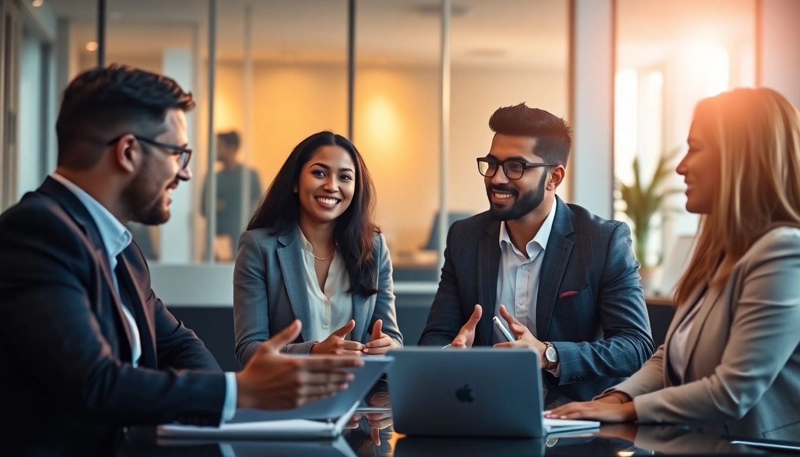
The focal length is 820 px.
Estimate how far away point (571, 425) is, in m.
1.775
